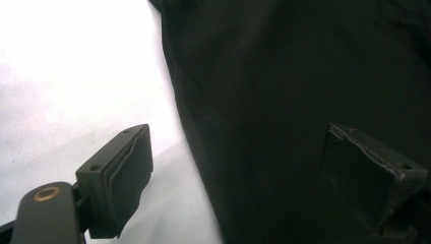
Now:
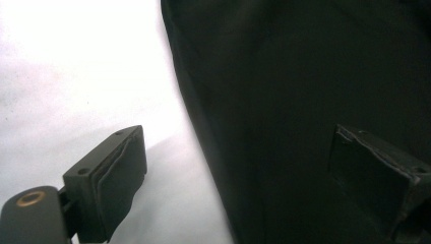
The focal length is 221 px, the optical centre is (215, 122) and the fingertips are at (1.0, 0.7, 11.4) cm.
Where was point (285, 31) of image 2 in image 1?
[284, 61]
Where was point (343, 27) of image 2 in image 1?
[341, 54]
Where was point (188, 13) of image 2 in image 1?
[188, 50]
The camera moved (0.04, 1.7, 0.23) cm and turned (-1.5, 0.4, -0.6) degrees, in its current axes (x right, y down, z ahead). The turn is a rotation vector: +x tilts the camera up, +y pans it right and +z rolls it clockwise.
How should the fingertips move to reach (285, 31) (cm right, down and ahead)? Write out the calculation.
In image 1: (284, 61)
Lens distortion: small
Without the rotation = (284, 61) rotated by (1.5, -0.4, 0.6) degrees = (283, 56)
Shift in y = 56 - 31 = 25 px
Pixels from centre = 56 - 122 = -66 px
Depth = (focal length × move down - pixels from centre × move ahead) / shift = (221 × 1.7 - (-66) × 0.23) / 25 = (375.7 - (-15.18)) / 25 = 390.88 / 25 = 15.6 cm
Right of the camera = (x - centre x) × depth / focal length = (285 - 215) × 15.6 / 221 = 4.9 cm
Down from the camera = (y - centre y) × depth / focal length = (31 - 122) × 15.6 / 221 = -6.4 cm
From the fingertips = (right, down, depth) - fingertips = (4.9, -6.4, 15.6) - (1.0, 0.7, 11.4) = (3.9, -7.1, 4.2) cm
Between the fingers? no
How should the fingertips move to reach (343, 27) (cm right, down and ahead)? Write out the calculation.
In image 1: (341, 54)
Lens distortion: small
Without the rotation = (341, 54) rotated by (1.5, -0.4, 0.6) degrees = (341, 49)
Shift in y = 49 - 27 = 22 px
Pixels from centre = 49 - 122 = -73 px
Depth = (focal length × move down - pixels from centre × move ahead) / shift = (221 × 1.7 - (-73) × 0.23) / 22 = (375.7 - (-16.79)) / 22 = 392.49 / 22 = 17.8 cm
Right of the camera = (x - centre x) × depth / focal length = (343 - 215) × 17.8 / 221 = 10.3 cm
Down from the camera = (y - centre y) × depth / focal length = (27 - 122) × 17.8 / 221 = -7.7 cm
From the fingertips = (right, down, depth) - fingertips = (10.3, -7.7, 17.8) - (1.0, 0.7, 11.4) = (9.3, -8.4, 6.4) cm
Between the fingers? no
